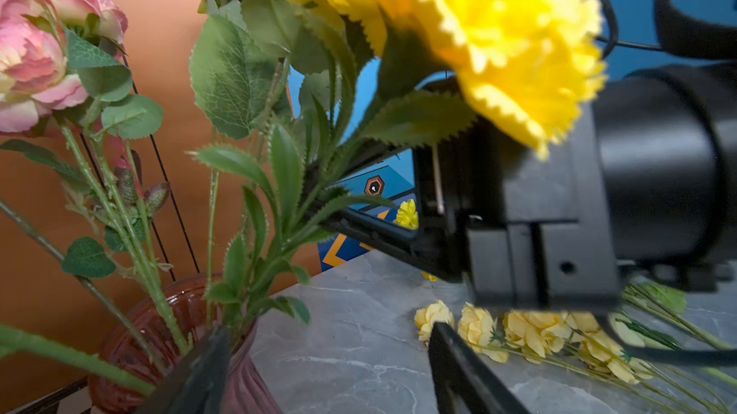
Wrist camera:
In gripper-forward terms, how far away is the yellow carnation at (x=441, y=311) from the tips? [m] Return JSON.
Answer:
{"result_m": 0.201}
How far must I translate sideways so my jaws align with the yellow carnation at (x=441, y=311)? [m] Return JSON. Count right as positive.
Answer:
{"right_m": 0.142}
